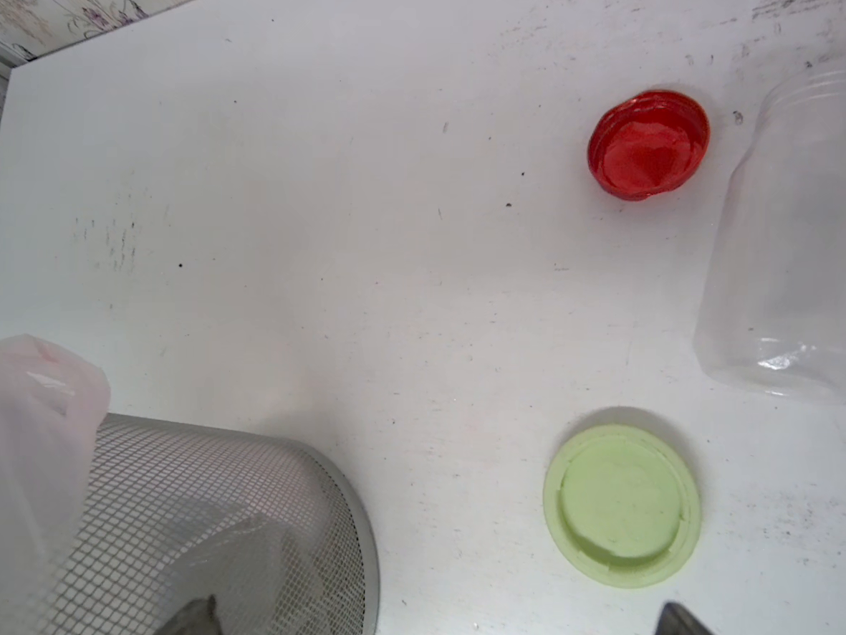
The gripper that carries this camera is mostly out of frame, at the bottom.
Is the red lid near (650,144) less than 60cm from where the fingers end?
Yes

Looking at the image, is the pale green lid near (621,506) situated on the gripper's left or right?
right

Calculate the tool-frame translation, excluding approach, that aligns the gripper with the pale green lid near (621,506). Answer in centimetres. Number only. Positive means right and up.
10.2, -9.8

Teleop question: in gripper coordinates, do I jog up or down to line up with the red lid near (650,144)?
up

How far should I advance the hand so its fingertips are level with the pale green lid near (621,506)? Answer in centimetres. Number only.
14.0

